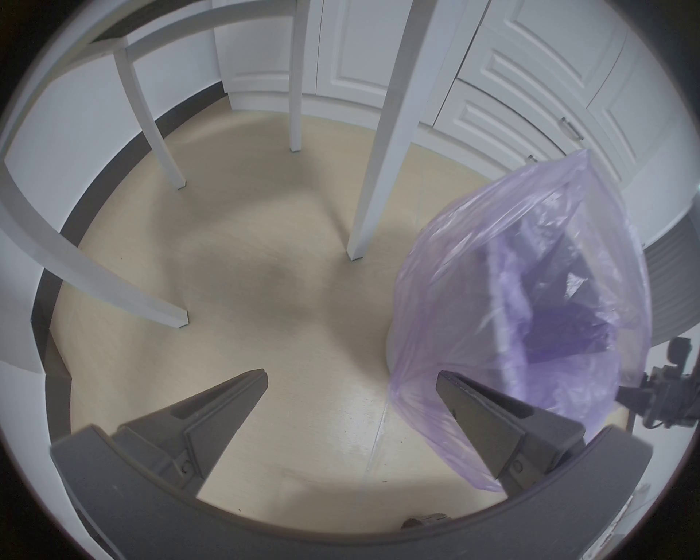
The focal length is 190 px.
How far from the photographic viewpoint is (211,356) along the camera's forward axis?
0.814 feet

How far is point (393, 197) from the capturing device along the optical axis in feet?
1.407

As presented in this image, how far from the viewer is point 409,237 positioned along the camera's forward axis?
15.29 inches

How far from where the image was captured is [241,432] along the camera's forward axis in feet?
0.700

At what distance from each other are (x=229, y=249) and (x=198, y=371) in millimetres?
222

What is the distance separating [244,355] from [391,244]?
332 mm

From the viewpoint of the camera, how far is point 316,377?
10.39 inches

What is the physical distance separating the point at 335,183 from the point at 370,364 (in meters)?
0.394

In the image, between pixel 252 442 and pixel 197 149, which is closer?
pixel 252 442

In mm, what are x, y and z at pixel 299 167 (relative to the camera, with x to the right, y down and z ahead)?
(-126, -287, 426)

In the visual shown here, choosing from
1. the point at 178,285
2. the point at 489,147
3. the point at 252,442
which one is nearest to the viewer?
the point at 252,442

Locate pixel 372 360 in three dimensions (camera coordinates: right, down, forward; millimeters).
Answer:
(38, 125, 285)

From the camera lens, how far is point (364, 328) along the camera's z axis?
0.991 feet

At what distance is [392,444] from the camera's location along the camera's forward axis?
0.236 m

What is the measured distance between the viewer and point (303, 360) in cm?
27.0

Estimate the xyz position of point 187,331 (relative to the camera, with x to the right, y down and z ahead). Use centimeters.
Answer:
(-27.4, 8.5, 25.4)

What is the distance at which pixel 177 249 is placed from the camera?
11.89 inches

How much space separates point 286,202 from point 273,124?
1.341 feet

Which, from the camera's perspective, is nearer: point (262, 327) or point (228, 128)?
point (262, 327)

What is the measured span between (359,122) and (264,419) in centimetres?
84.3

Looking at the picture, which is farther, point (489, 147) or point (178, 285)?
point (489, 147)

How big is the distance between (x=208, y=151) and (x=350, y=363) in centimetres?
69.9

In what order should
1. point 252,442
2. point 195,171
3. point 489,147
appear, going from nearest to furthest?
point 252,442 < point 195,171 < point 489,147
